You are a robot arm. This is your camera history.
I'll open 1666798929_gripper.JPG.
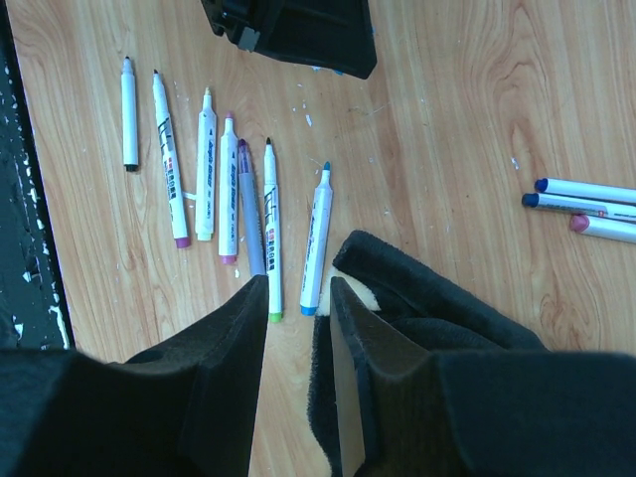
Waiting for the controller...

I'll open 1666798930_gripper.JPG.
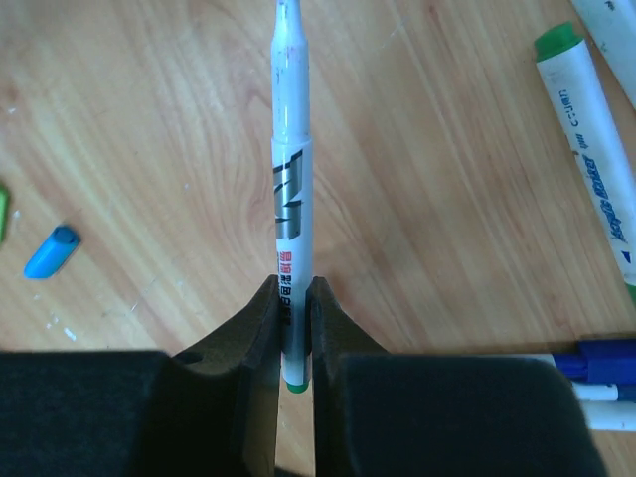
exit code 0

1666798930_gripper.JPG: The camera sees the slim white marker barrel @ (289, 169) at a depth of 3.9 inches.
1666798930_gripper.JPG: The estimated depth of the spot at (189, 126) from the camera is 6.1 inches.
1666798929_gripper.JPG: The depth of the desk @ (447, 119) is 11.0 inches.
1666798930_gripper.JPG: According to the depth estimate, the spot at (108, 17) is 5.7 inches from the camera.
